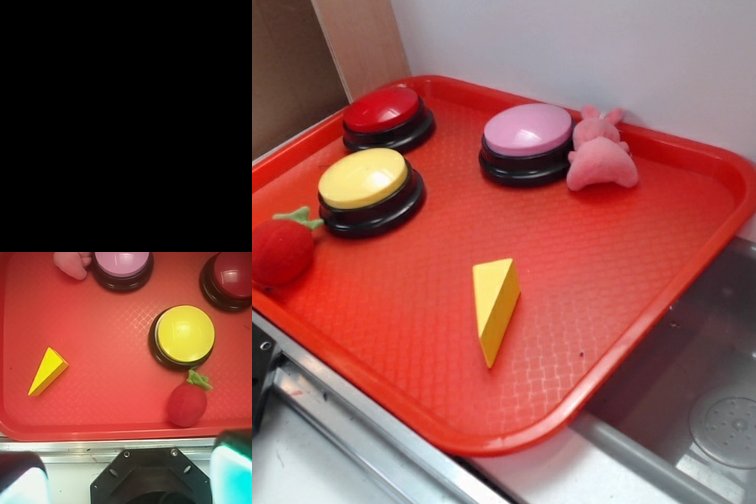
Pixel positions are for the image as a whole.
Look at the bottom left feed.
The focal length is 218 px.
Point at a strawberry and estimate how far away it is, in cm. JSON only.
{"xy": [188, 402], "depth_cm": 25.6}
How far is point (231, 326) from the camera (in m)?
0.299
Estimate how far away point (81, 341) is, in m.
0.294
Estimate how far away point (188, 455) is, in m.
0.281
